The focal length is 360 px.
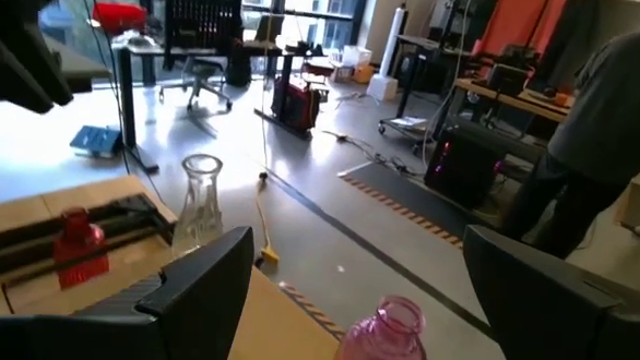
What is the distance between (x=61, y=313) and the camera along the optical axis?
312 millimetres

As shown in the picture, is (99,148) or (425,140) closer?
(99,148)

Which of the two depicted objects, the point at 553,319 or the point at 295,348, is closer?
the point at 553,319

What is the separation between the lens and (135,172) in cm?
222.7

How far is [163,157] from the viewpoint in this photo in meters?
2.481

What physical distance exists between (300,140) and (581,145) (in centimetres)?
212.0

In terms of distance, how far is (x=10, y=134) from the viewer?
90.94 inches

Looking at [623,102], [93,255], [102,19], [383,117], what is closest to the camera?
[93,255]

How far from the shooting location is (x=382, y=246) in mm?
2096

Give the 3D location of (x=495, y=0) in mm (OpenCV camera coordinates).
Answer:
(1485, -1520, 2930)

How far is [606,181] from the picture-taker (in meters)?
1.551

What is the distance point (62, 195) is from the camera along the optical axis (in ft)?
2.196

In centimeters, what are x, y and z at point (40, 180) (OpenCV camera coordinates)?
(-154.1, 0.4, 197.2)

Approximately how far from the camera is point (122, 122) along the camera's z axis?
2.359m

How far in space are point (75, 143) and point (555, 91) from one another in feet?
11.298

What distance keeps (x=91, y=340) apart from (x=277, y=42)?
2922mm

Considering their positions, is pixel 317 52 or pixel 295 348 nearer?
pixel 295 348

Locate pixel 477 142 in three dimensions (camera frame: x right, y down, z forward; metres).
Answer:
(1.159, -0.276, 2.561)

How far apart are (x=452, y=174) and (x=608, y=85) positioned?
1.361 m

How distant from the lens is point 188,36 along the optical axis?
6.619 feet

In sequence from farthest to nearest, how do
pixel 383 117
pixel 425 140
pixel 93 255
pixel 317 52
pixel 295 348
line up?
pixel 383 117 → pixel 425 140 → pixel 317 52 → pixel 93 255 → pixel 295 348

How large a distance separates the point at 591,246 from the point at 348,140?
2.102 meters

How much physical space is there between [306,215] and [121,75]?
1401mm
